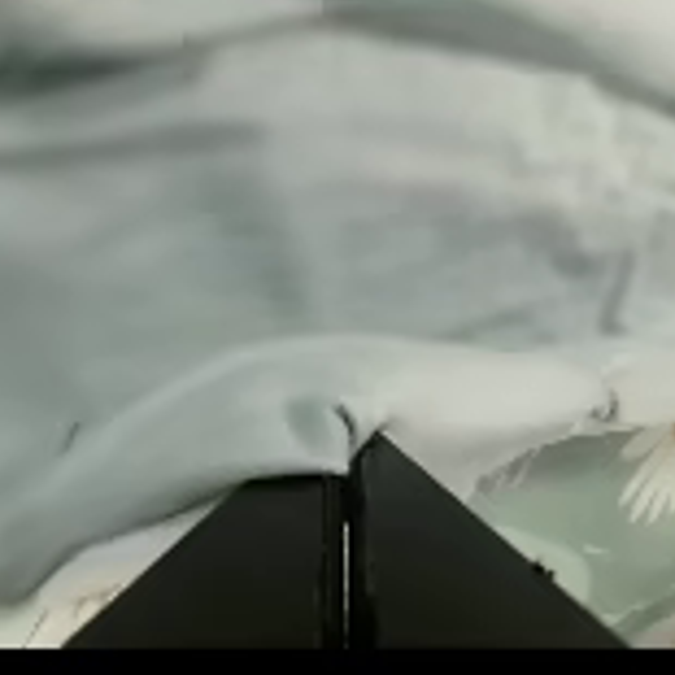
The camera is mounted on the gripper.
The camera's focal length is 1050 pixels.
**What's the distance to point (119,115) from the camera position? Roughly is fine. Say it as you would aloud.**
Twenty-two centimetres.

**Report the depth value at point (672,572). Roughly is fine. Say it as you would aloud.**
Fifty-four centimetres.

**What depth does the camera see point (41,132) at? Roughly is fine. Say it as you would aloud.**
Twenty-one centimetres.

**At what distance from the camera does point (23,163) appear? Roughly is fine. Say it as you would aloud.**
Twenty-one centimetres.

